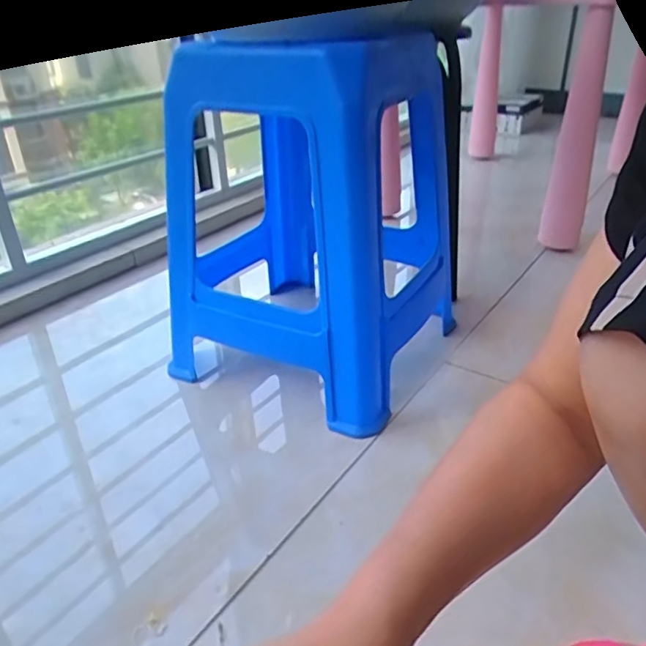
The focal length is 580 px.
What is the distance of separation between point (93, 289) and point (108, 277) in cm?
5.6

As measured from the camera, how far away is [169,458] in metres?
1.65

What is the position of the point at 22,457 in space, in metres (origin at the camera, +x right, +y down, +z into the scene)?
(-0.641, 0.287, 1.242)

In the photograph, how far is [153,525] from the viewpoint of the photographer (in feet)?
5.61

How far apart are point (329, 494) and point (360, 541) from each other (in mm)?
68

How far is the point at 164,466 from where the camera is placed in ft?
5.42

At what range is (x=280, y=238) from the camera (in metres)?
1.09

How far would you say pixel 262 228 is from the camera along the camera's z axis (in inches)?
41.05

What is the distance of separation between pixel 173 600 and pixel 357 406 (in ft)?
4.66

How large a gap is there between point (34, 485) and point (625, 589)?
120.7 centimetres

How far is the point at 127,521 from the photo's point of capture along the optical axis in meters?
1.62

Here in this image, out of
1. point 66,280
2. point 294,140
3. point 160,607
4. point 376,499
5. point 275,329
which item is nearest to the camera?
point 376,499

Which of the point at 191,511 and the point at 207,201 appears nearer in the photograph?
the point at 207,201

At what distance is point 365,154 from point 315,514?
412 millimetres

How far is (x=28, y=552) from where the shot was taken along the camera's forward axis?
54.03 inches

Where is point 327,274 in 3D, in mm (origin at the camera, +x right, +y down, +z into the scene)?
(5, -59, 702)

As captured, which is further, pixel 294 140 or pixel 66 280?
pixel 66 280

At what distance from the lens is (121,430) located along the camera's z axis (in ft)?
4.83

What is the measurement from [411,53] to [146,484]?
1325 millimetres

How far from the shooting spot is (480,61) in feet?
6.44

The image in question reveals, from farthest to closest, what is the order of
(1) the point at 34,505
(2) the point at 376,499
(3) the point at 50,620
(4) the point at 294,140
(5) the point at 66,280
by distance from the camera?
(3) the point at 50,620, (1) the point at 34,505, (5) the point at 66,280, (4) the point at 294,140, (2) the point at 376,499

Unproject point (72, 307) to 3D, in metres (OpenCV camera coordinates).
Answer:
(-0.512, -0.031, 1.188)
